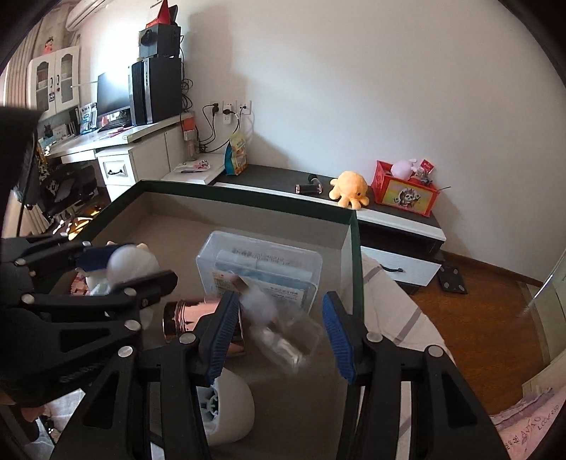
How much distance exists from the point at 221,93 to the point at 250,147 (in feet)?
1.26

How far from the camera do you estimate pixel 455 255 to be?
1260 mm

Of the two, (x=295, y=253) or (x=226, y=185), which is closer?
(x=295, y=253)

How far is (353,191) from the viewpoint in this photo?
3.004 feet

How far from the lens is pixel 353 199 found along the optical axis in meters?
0.94

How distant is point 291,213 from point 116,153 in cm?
99.4

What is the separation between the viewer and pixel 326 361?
146 mm

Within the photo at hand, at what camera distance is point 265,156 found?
120.4 centimetres

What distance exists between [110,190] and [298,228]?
1.19 meters

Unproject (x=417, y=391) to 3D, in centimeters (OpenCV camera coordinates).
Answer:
(5.0, 5.4, 5.3)

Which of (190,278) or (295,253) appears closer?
(295,253)

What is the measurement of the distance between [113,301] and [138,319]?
17 mm

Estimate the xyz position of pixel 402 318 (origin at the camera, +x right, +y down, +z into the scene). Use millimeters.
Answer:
(122, 75, 182)

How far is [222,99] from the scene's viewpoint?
1.02 meters

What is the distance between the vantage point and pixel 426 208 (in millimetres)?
945

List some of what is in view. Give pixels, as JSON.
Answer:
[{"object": "blurred clear plastic packet", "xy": [283, 336]}]

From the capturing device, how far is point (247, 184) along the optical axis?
1.05 meters
